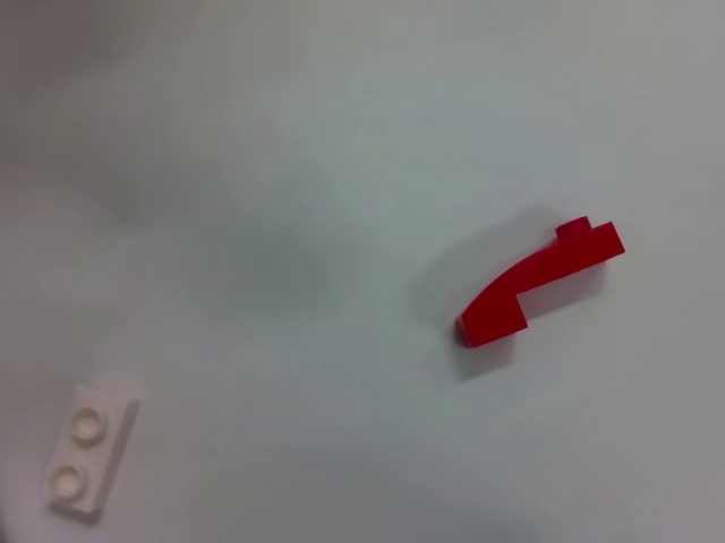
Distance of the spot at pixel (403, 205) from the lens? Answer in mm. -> 199mm.
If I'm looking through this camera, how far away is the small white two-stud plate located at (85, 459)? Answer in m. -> 0.187m.
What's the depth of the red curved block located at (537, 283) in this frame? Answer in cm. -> 18.4cm.
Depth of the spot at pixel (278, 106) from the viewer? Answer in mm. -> 203mm.
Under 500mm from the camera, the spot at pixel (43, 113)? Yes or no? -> Yes.
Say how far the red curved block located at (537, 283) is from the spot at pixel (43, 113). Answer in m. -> 0.150m.
